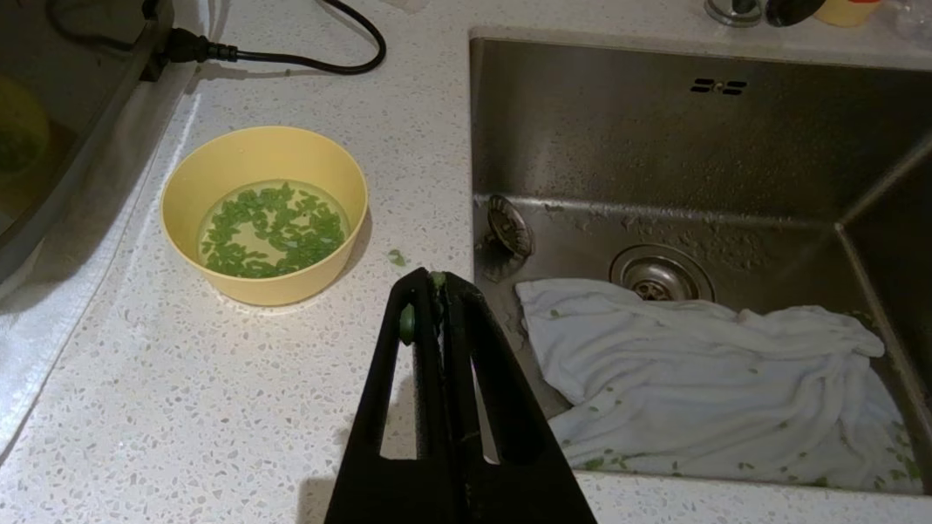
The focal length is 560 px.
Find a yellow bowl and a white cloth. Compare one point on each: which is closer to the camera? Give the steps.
Yellow bowl: pixel (262, 153), depth ≈ 35.3 cm
White cloth: pixel (716, 393), depth ≈ 46.4 cm
Depths: 35.3 < 46.4
Closer: yellow bowl
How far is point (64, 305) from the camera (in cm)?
35.6
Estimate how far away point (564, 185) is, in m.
0.57
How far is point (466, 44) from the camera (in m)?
0.45
